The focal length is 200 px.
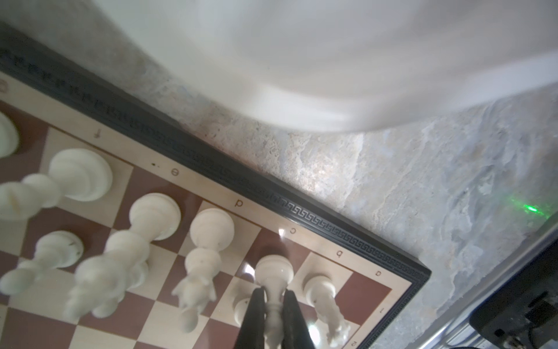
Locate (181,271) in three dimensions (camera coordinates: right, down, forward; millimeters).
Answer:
(-45, 41, 101)

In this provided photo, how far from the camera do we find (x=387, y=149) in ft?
0.351

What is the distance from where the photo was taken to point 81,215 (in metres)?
0.086

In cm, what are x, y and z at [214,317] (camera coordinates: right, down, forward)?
(-3.2, 7.1, 11.3)

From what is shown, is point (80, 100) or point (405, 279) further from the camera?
point (405, 279)

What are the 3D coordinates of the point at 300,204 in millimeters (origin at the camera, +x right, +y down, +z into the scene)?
(16, 8, 97)

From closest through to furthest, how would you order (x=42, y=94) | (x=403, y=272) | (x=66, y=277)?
1. (x=42, y=94)
2. (x=66, y=277)
3. (x=403, y=272)

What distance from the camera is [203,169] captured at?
0.282ft

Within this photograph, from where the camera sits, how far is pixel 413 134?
4.16 inches

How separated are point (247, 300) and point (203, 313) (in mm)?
27

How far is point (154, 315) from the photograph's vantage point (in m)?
0.108

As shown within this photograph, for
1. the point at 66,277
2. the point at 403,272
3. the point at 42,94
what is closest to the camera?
the point at 42,94

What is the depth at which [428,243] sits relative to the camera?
0.432 ft

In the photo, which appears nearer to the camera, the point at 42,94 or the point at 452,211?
the point at 42,94

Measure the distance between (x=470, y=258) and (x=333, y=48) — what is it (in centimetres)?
16.6

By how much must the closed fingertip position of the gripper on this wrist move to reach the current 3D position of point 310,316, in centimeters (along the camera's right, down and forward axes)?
(2.7, 2.5, 2.8)

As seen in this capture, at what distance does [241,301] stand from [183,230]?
0.051 meters

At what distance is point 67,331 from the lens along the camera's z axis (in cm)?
10.6

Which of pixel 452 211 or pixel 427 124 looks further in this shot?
pixel 452 211

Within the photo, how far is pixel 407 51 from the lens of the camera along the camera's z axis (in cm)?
9.2

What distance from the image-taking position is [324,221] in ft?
0.333

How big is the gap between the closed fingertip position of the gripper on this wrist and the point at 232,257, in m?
0.025

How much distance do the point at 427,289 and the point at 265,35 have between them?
0.190 m

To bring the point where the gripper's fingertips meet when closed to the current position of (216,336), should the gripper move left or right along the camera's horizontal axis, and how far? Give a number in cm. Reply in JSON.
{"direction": "left", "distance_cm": 3.1}

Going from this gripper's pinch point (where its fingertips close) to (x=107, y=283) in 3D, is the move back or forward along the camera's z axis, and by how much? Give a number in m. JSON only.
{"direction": "back", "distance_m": 0.041}

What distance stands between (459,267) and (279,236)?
0.470ft

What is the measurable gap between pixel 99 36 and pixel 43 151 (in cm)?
4.8
